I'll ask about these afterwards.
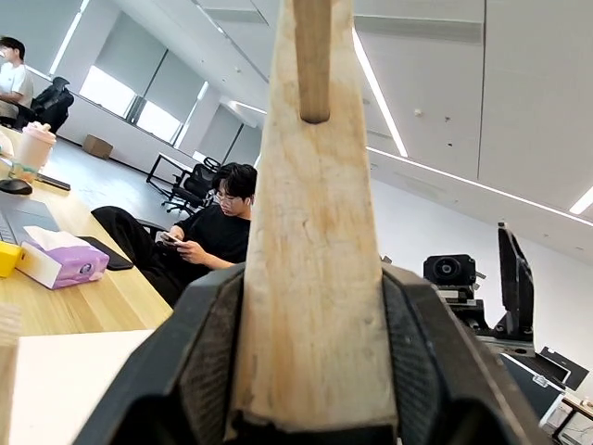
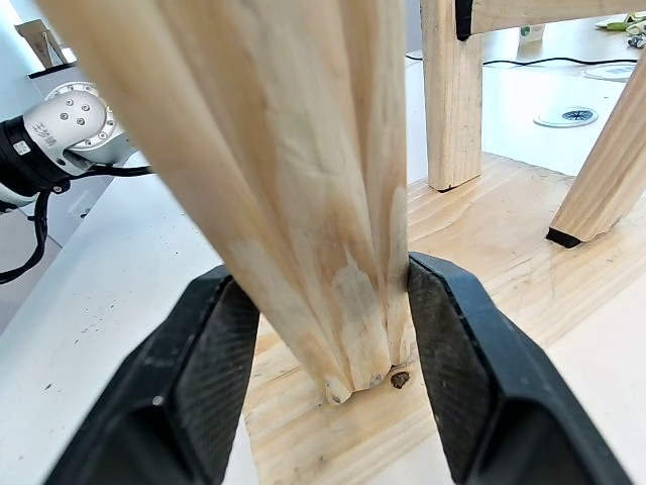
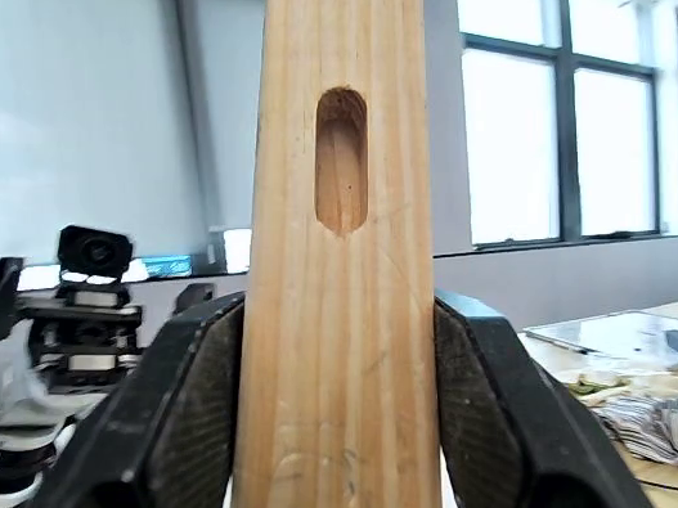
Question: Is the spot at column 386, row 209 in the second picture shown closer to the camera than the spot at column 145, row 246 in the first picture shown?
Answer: Yes.

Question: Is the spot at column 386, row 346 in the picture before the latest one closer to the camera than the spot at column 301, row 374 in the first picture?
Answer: No.

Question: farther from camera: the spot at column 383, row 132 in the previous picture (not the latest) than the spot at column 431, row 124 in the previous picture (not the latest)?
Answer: No.

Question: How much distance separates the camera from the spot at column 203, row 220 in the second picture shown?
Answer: 6.0 cm.

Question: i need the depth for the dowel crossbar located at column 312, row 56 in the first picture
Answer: 8.9 cm.

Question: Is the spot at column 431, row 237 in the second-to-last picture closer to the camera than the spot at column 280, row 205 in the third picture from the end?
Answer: No.

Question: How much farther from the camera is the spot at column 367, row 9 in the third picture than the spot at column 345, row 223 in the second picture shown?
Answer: 3.3 cm.

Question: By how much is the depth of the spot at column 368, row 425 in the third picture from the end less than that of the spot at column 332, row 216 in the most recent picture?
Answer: 2.1 cm.

